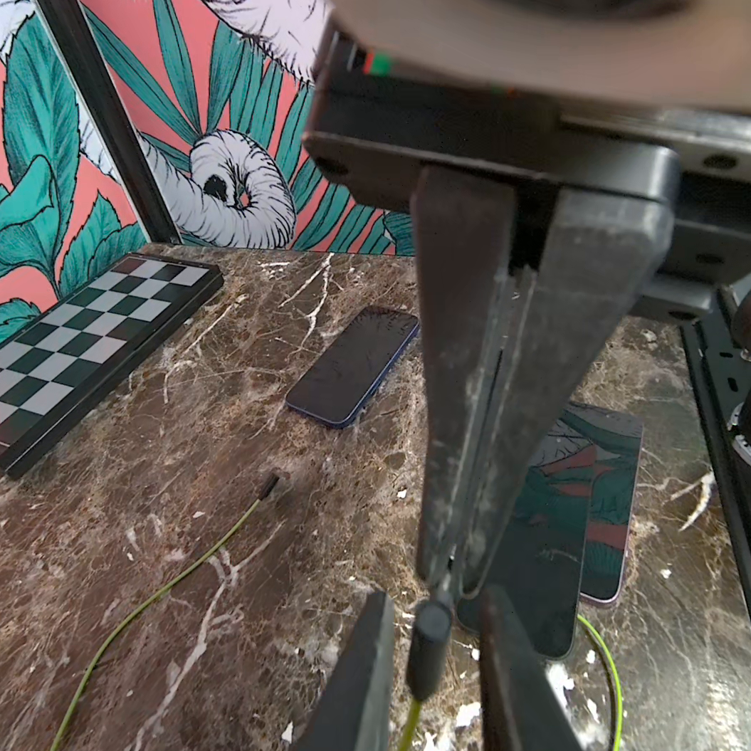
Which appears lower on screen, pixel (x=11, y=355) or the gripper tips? the gripper tips
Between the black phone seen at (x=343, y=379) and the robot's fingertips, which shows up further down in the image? the robot's fingertips
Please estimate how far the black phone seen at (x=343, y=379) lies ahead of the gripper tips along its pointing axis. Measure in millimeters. 331mm
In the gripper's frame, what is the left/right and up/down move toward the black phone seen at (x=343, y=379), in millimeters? 86mm left; 150mm down
